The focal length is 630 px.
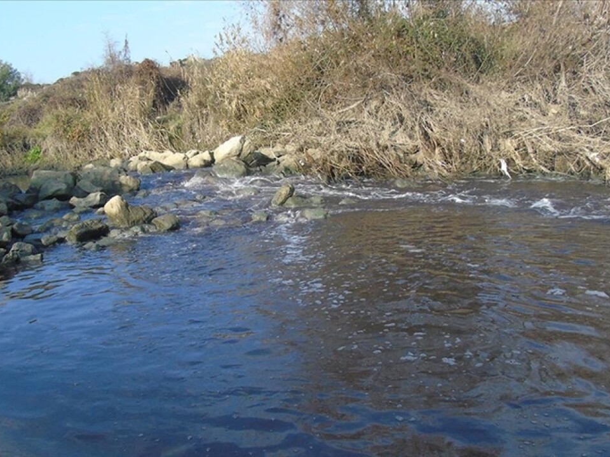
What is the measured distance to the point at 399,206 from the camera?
12.4 m

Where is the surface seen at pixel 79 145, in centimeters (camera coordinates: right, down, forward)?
(-798, -293, 2185)

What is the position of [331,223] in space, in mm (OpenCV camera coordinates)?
(471, -97, 11388)

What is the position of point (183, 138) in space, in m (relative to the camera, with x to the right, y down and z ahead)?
(-4.08, -3.03, 21.04)

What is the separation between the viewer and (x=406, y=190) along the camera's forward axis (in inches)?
551

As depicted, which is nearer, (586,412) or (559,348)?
(586,412)

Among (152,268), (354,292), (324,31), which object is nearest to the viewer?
(354,292)

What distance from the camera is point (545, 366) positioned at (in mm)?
5474

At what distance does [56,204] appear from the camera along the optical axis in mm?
14349

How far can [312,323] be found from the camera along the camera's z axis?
675cm

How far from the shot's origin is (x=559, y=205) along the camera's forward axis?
37.9 feet

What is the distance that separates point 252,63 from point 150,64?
24.5ft

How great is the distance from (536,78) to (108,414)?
45.9ft

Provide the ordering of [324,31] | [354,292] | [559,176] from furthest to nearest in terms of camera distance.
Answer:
[324,31], [559,176], [354,292]

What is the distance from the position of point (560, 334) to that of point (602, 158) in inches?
343

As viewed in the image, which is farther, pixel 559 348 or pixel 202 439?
pixel 559 348

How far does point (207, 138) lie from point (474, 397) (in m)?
16.8

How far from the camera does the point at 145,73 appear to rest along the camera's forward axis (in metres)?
24.5

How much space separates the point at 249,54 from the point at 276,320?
14.5 metres

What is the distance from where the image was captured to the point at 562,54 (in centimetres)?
1556

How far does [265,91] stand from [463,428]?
616 inches

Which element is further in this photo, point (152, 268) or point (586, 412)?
point (152, 268)

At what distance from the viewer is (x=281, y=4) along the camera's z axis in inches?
741
